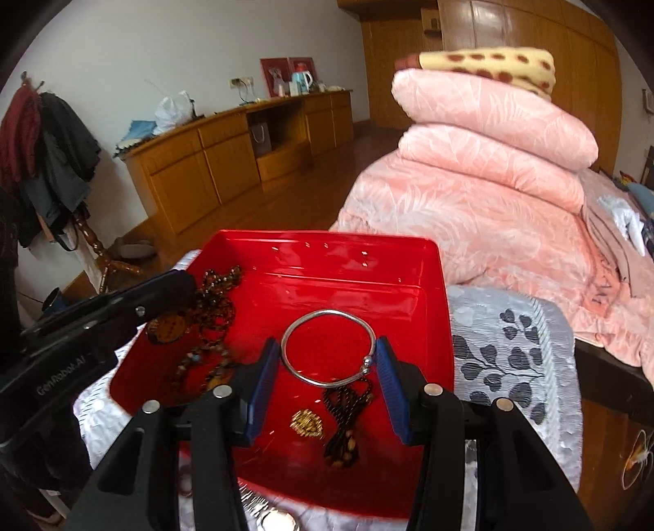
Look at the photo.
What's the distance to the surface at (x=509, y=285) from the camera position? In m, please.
0.476 m.

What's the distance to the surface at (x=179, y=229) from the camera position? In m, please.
1.354 m.

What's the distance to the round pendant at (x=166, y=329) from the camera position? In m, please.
0.134 m.

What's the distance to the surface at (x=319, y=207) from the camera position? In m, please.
1.466 m.

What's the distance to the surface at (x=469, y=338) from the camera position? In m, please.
0.217 m.

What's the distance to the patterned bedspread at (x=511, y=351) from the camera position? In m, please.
0.196 m.

